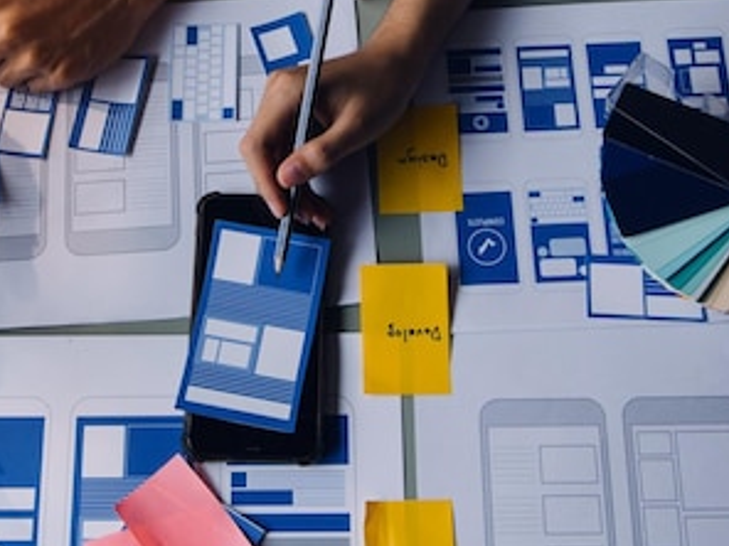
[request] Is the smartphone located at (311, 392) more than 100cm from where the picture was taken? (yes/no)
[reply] no
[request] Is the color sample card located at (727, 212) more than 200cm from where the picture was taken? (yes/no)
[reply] no
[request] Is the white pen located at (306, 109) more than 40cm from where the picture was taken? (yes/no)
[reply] yes
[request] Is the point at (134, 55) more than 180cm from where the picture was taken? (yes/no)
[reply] no
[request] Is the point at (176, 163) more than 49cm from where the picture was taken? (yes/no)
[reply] yes
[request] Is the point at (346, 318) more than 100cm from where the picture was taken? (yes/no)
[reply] no
